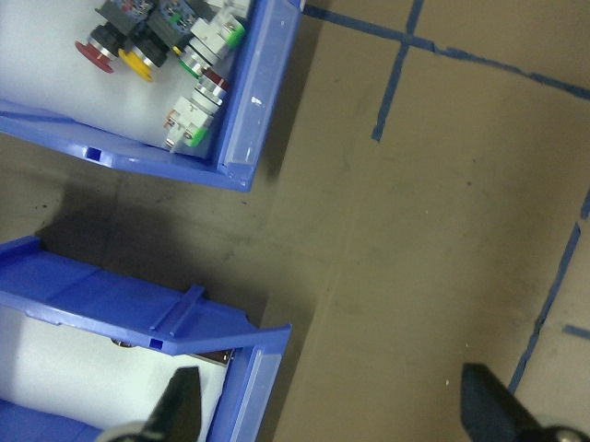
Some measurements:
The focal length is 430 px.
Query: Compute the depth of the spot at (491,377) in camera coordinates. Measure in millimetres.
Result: About 133 millimetres
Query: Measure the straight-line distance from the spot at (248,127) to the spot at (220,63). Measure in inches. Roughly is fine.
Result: About 3 inches
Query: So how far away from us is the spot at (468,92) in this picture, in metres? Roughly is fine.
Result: About 0.44 metres
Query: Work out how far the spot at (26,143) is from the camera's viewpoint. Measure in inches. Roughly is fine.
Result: About 18 inches
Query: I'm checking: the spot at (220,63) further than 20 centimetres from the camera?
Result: Yep
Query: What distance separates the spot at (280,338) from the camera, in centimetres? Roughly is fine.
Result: About 43 centimetres
